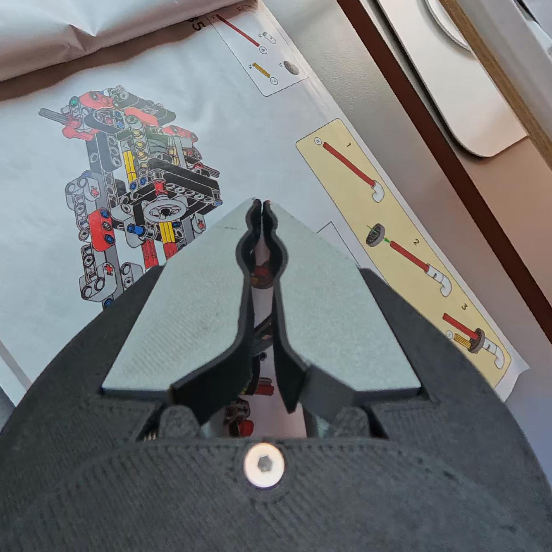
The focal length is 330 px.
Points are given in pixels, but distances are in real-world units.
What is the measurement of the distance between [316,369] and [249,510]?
0.091 feet

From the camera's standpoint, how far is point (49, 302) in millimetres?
116

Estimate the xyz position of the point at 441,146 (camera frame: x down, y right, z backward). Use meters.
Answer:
(-0.088, 0.110, -0.218)

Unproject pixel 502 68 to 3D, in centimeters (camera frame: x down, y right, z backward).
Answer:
(-9.8, 10.6, -15.0)

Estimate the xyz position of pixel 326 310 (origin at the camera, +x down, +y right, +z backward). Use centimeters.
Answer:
(0.8, 1.2, -8.4)

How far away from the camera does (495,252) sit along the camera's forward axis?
22.3 cm

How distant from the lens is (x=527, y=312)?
0.227m

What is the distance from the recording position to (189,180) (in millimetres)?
141

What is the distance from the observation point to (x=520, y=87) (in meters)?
0.148

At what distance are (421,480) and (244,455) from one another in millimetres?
26

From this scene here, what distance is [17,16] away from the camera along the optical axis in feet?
0.344

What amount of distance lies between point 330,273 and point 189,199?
7.6cm

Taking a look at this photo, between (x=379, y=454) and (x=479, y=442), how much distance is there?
0.020 meters

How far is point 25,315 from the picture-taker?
11.3cm

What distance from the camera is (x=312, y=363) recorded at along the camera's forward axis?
0.072m

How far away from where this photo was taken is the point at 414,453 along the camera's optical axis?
2.22 inches
